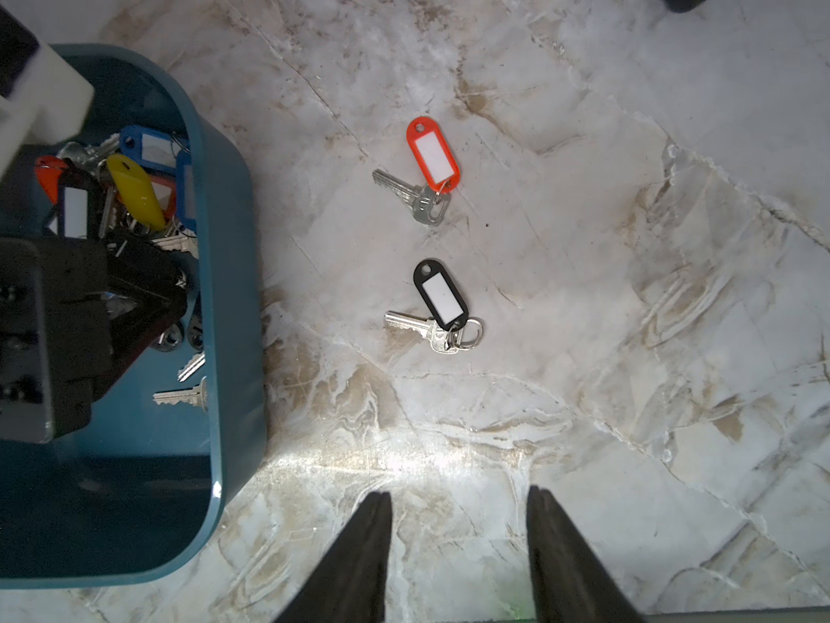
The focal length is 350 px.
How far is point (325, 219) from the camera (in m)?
0.232
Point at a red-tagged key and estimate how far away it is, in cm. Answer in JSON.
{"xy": [424, 135], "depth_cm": 22.7}
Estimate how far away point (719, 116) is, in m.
0.229
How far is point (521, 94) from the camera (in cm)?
22.8
